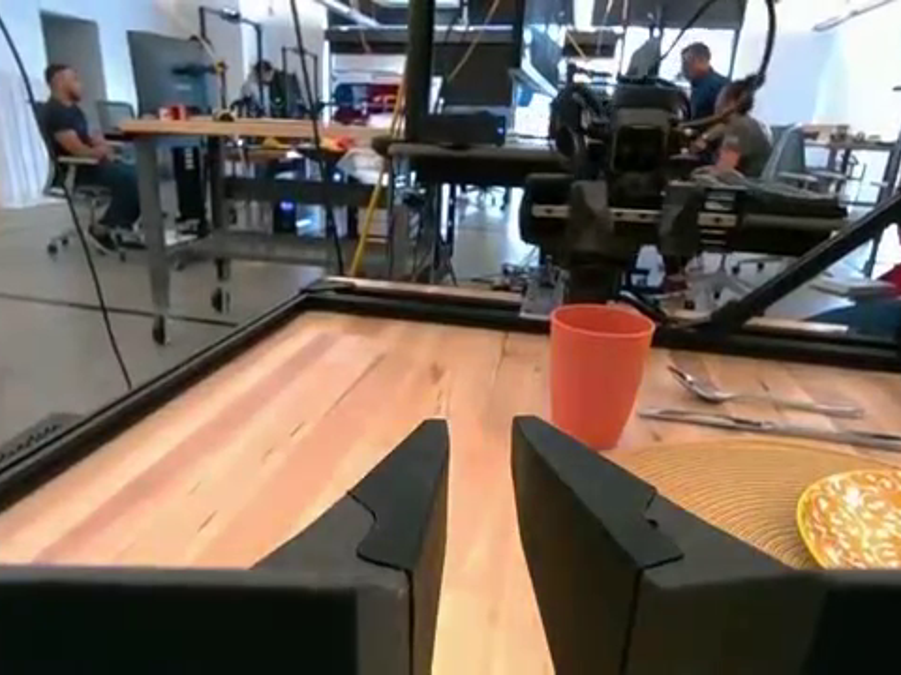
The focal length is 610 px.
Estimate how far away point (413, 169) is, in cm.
111.2
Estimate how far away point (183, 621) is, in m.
0.035
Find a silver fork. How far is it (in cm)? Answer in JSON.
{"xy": [704, 390], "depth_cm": 59.7}
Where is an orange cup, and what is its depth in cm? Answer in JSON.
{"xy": [586, 372], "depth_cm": 45.3}
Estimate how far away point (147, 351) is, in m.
2.881
